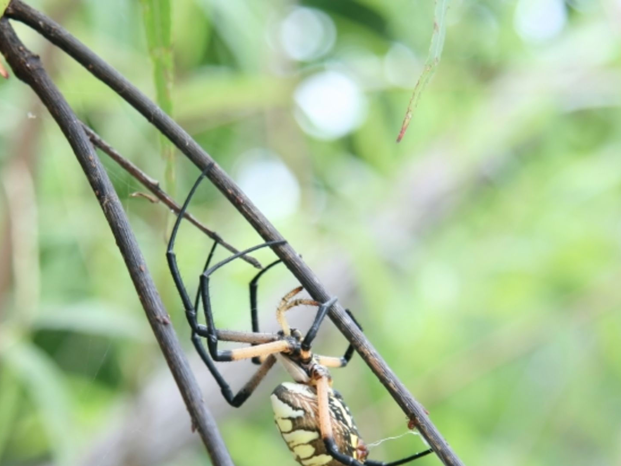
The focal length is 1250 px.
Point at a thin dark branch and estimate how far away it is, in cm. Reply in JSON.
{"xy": [135, 269], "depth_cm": 20.8}
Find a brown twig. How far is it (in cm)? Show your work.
Position in the image: (159, 192)
Edges: (83, 128), (260, 266)
Span in the image = sqrt((260 - 83)**2 + (266 - 128)**2) = 224 px
True span ~ 4.3 cm
Distance = focal length * true span / span in the image = 1250 * 4.3 / 224 = 24.0 cm
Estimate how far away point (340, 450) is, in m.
0.30
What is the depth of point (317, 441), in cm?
29.5
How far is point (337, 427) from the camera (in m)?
0.30
